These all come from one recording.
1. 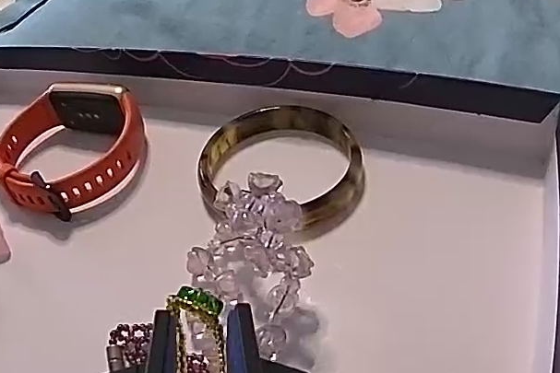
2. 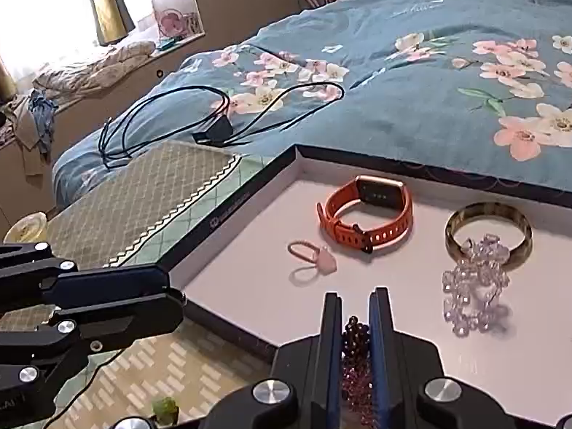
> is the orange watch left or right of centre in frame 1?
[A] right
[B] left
B
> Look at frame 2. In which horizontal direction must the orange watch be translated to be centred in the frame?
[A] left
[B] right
A
